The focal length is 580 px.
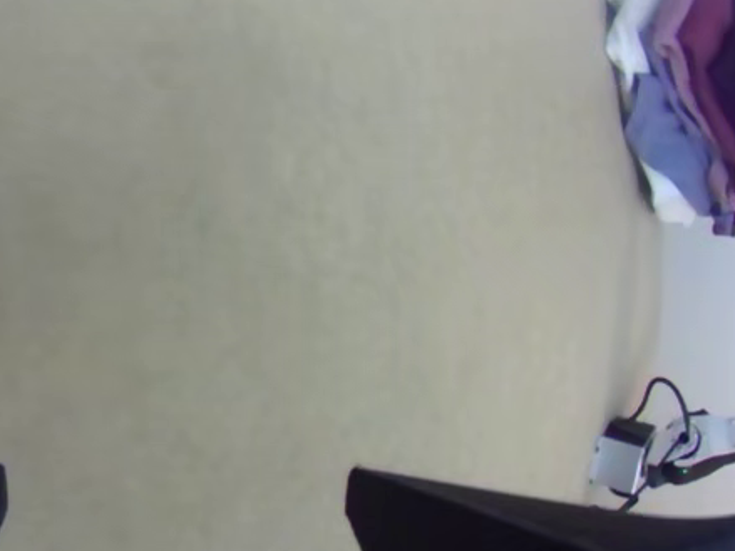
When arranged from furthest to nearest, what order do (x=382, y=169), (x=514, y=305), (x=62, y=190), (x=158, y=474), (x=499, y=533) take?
(x=514, y=305)
(x=382, y=169)
(x=158, y=474)
(x=62, y=190)
(x=499, y=533)

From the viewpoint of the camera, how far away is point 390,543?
0.303 feet

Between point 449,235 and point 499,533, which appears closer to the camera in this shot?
point 499,533

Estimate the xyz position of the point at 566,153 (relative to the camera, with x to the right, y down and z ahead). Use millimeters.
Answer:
(160, -94, 428)

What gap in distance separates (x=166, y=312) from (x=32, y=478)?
68mm

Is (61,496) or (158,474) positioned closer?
(61,496)

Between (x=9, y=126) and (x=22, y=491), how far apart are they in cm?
10.8

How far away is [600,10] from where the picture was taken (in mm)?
525

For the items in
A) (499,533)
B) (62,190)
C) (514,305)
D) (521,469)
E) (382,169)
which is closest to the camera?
(499,533)

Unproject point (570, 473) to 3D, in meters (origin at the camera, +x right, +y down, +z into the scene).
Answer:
(0.212, 0.182, 0.528)

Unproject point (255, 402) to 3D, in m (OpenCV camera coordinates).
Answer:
(-0.041, 0.047, 0.207)

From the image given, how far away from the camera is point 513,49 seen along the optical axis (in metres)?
0.354

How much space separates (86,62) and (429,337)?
205 mm

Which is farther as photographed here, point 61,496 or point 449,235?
point 449,235

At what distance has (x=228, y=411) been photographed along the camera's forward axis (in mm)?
198

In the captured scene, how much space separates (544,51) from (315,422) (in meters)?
0.321

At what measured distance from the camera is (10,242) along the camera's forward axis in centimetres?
13.4

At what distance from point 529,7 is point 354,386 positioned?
303mm

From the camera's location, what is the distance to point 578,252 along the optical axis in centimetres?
46.0

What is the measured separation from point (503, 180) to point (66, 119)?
25.9 cm

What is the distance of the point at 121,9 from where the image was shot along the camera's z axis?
0.154 m

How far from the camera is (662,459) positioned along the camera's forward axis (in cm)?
57.8

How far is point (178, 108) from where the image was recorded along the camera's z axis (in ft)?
0.567
